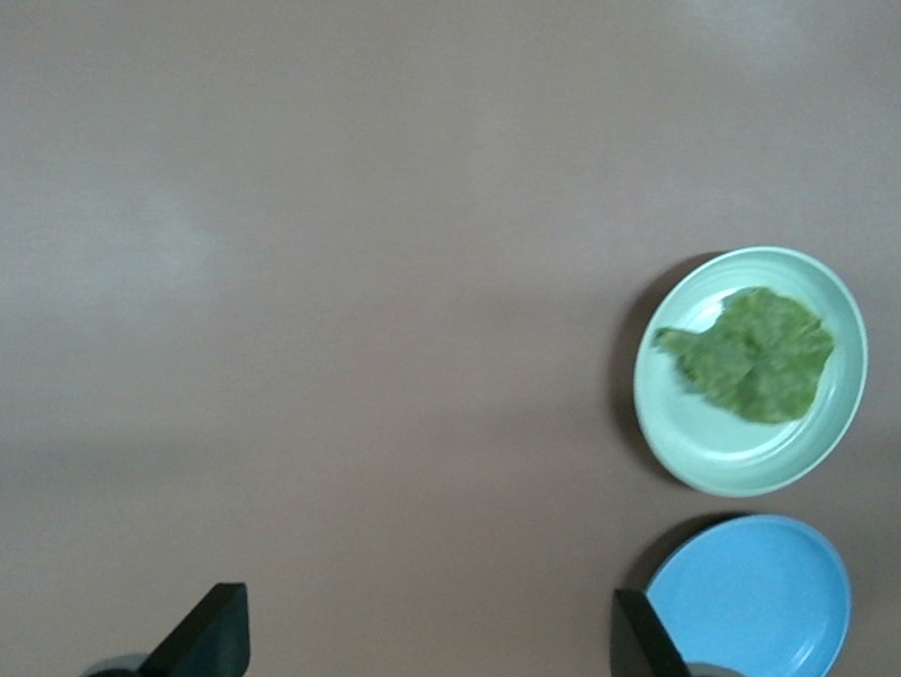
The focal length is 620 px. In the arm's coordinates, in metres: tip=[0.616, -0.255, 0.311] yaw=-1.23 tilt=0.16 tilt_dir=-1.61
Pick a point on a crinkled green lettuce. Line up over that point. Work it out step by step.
Crinkled green lettuce: at (756, 362)
Where the gripper would land: (396, 408)
Gap right in the picture ≈ 0.285 m
Gap up in the picture ≈ 0.026 m
Picture right, in the arm's axes = (cos(yaw), sin(yaw)) = (cos(-1.23), sin(-1.23)) = (0.334, -0.942)
Picture up, in the arm's axes = (-sin(yaw), cos(yaw)) = (0.942, 0.334)
Move = gap right * picture right + gap up * picture up = 0.285 * (0.334, -0.942) + 0.026 * (0.942, 0.334) = (0.120, -0.260) m
Goal = tip + move = (0.616, -0.255) + (0.120, -0.260) = (0.736, -0.515) m
Length of the move = sqrt(0.120^2 + (-0.260)^2) = 0.286 m
Lined up already (within 0.02 m)? 0.286 >= 0.02, so no
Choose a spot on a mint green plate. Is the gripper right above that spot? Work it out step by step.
Mint green plate: at (728, 456)
Where the gripper would land: (396, 408)
Gap right in the picture ≈ 0.267 m
Gap up in the picture ≈ -0.050 m
Picture right, in the arm's axes = (cos(yaw), sin(yaw)) = (cos(-1.23), sin(-1.23)) = (0.334, -0.942)
Picture up, in the arm's axes = (-sin(yaw), cos(yaw)) = (0.942, 0.334)
Move = gap right * picture right + gap up * picture up = 0.267 * (0.334, -0.942) + (-0.050) * (0.942, 0.334) = (0.042, -0.268) m
Goal = tip + move = (0.616, -0.255) + (0.042, -0.268) = (0.658, -0.523) m
Length of the move = sqrt(0.042^2 + (-0.268)^2) = 0.271 m
Lined up (within 0.02 m)? 0.271 >= 0.02, so no
